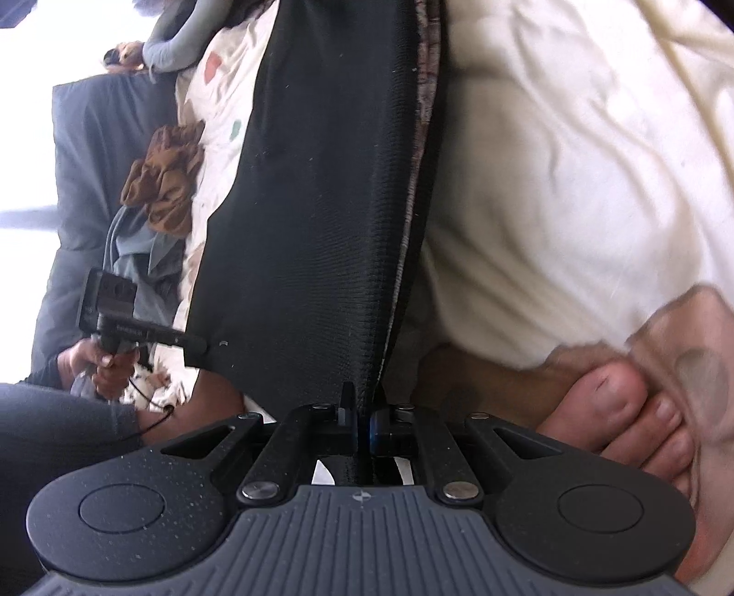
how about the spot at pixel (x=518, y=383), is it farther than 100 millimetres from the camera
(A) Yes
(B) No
A
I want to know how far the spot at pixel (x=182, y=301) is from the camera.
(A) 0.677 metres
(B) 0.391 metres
A
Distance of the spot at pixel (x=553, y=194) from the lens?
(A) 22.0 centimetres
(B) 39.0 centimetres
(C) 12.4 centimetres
C
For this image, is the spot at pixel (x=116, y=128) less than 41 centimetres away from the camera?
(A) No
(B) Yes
A
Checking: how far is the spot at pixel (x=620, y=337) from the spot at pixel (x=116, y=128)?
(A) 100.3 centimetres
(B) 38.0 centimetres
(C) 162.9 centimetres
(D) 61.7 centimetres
A
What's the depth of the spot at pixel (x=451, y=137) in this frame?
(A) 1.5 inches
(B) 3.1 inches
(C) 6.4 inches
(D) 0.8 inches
C
